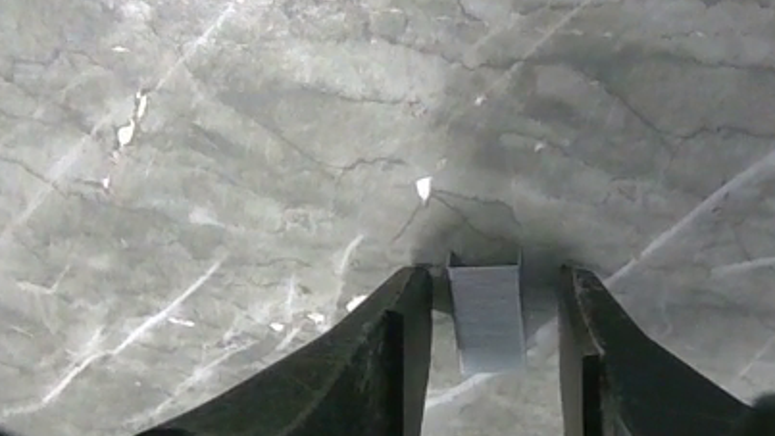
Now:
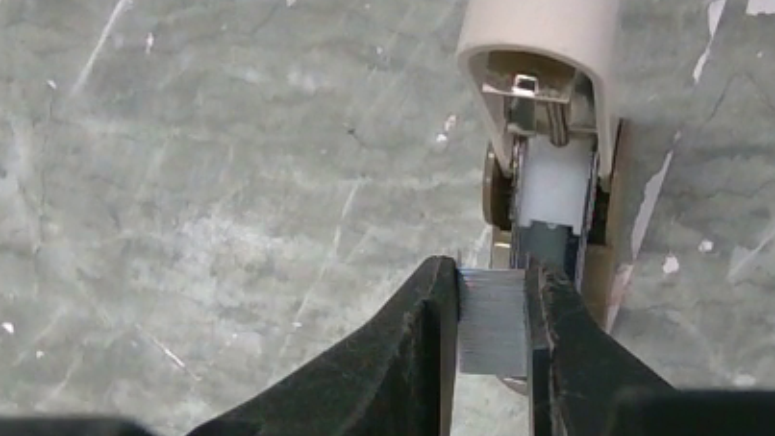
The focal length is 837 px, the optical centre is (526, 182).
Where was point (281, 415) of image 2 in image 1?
on the gripper
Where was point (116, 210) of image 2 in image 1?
out of view
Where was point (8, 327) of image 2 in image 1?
out of view
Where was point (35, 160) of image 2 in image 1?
out of view
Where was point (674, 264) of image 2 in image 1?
out of view
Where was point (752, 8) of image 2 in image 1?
out of view
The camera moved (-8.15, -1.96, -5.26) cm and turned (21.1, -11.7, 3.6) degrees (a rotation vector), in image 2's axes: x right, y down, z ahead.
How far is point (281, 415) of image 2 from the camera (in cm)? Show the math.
Match in image 1: it moves with the camera, so can't triangulate
Depth by eye ≈ 8.0 cm
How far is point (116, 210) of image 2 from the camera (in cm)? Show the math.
Match in image 1: out of view, so can't triangulate
Depth by eye ≈ 20.9 cm
